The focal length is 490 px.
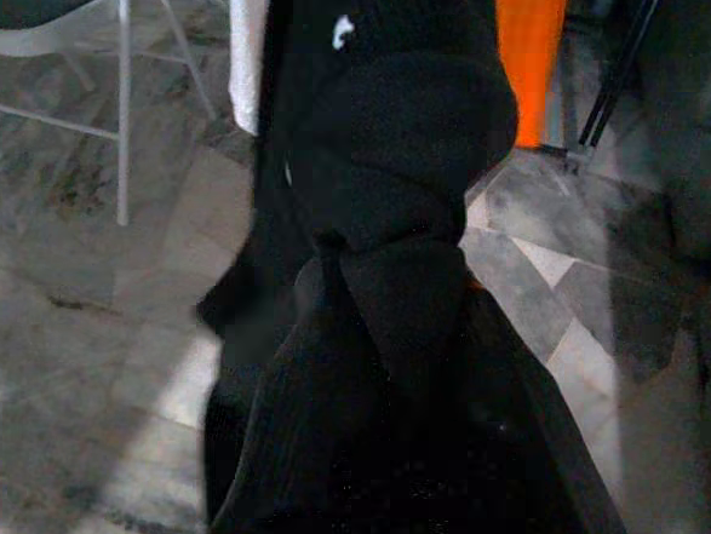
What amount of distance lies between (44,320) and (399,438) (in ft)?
3.268

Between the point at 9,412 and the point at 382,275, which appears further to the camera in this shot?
the point at 9,412

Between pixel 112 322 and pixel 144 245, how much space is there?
18.1 centimetres

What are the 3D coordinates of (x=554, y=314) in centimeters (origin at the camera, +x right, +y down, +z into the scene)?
(37.7, 9.0, 93.8)

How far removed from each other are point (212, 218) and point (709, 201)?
0.949m

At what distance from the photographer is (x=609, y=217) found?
1.084 metres

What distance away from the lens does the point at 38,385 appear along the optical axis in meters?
0.808

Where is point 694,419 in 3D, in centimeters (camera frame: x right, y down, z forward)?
(56.0, 25.2, 82.0)

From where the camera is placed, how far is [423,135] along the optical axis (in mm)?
71

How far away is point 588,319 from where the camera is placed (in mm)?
933

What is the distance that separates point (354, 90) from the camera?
75 millimetres

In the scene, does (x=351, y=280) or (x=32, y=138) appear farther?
(x=32, y=138)

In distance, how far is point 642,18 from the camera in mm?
974

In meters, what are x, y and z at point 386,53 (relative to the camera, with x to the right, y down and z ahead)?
(0.005, -0.032, 0.073)

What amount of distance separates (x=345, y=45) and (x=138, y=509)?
805 mm

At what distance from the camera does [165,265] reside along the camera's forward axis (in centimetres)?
95.8

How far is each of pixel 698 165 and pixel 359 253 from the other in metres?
1.077

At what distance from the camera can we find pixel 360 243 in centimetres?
7.2

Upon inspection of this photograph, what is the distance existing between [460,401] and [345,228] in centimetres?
2.9

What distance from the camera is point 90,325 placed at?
874 mm

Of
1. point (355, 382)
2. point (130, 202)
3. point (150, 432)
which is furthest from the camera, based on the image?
point (130, 202)

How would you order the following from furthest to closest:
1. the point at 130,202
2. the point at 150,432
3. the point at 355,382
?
the point at 130,202 > the point at 150,432 > the point at 355,382

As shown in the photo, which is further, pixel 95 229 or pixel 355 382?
pixel 95 229
